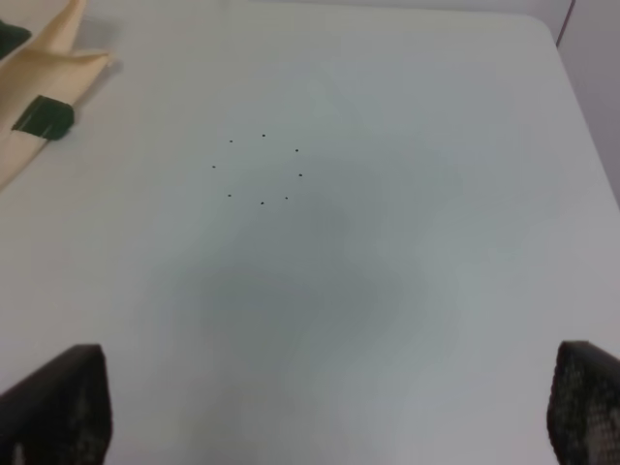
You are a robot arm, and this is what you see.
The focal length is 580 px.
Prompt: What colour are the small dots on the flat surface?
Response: The small dots are black.

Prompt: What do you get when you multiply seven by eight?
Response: Seven times eight is fifty-six.

Prompt: What depth does the camera see pixel [353, 319] at? Use cm. Format: JSON
Response: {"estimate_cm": 42.2}

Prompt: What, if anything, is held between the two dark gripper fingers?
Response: The gripper fingers aren't holding anything.

Prompt: Looking at this photo, what's the depth of the spot at [40, 67]? Use cm. Format: JSON
Response: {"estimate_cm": 58.6}

Prompt: Estimate the distance from the camera to pixel [440, 312]. Use cm. Format: JSON
Response: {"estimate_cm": 42.5}

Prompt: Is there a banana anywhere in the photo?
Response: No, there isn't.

